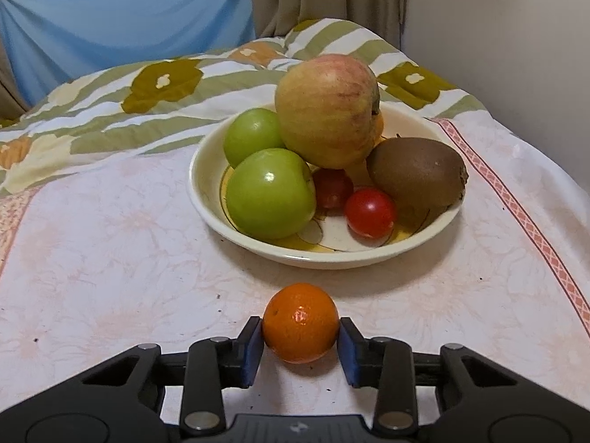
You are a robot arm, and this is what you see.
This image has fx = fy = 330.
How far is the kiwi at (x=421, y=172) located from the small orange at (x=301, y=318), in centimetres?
about 11.1 cm
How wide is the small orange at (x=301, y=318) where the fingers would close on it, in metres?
about 0.032 m
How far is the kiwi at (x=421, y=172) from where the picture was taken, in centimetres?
about 17.7 cm
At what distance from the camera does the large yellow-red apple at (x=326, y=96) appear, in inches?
about 6.4 in
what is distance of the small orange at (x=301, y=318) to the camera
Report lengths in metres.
about 0.127 m
